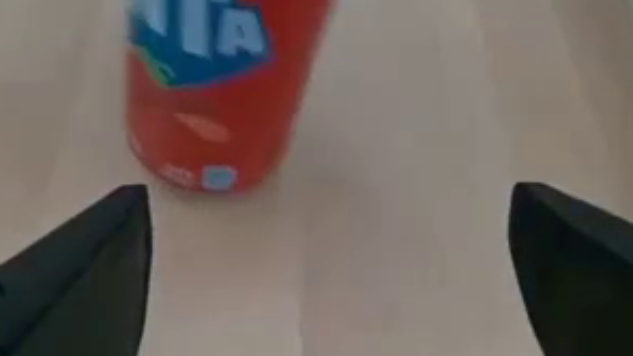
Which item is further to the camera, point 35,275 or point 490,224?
point 490,224

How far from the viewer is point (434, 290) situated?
26.3 centimetres

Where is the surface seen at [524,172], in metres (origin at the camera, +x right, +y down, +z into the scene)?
(0.087, -0.003, 0.306)

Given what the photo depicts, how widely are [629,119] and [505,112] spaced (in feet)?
0.208

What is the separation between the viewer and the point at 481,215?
287 mm

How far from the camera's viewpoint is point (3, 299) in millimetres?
69

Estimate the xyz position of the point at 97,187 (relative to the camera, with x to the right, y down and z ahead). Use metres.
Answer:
(-0.081, 0.003, 0.254)

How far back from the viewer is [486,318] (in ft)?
0.858

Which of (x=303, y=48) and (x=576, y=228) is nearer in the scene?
(x=576, y=228)

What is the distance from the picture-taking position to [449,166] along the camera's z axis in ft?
0.978

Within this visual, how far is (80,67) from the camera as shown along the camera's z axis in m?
0.284

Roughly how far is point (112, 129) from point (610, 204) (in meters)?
0.208

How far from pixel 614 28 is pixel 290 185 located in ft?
0.702

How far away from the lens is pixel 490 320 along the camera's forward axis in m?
0.261

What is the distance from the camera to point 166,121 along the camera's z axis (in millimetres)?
227

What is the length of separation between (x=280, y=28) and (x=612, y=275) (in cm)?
13.0

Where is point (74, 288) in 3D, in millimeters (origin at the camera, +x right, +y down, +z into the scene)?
(-26, 12, 73)

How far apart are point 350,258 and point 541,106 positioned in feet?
0.429

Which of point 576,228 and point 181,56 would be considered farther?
point 181,56

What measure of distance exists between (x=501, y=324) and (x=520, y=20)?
0.572ft

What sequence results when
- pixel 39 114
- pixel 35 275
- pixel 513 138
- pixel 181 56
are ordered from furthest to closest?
pixel 513 138 > pixel 39 114 > pixel 181 56 > pixel 35 275

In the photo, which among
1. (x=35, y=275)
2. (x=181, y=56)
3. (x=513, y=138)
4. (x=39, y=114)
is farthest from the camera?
(x=513, y=138)

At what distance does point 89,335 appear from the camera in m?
0.079
